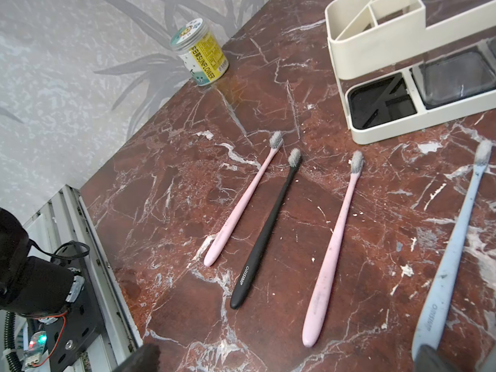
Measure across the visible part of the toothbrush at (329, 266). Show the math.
Physical size ≈ 18.3 cm
Edge pixels: (307, 346), (361, 152)
Size in the image = √((361 − 307)² + (346 − 152)²) = 201 px
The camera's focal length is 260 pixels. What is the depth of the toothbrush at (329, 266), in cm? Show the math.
Distance from the camera = focal length × physical size ÷ size in the image = 260 × 18.3 ÷ 201 = 23.7 cm
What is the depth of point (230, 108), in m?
0.463
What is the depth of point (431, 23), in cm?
20.5
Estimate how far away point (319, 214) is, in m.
0.278
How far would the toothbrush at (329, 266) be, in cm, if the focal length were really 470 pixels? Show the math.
Distance from the camera = focal length × physical size ÷ size in the image = 470 × 18.3 ÷ 201 = 42.8 cm
